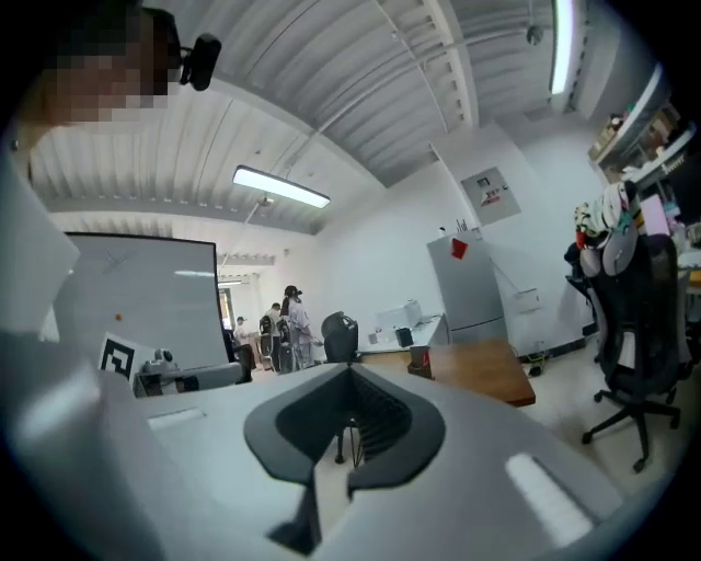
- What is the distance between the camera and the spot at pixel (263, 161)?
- 149 cm
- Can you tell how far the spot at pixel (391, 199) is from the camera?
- 227 cm
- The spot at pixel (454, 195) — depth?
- 176 cm
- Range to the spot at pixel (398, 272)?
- 224 cm
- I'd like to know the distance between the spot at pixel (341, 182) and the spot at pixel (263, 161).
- 110 cm
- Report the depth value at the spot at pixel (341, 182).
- 220 cm
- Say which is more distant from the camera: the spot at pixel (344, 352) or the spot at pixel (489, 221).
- the spot at pixel (489, 221)
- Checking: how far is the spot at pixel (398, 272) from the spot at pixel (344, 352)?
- 145 cm
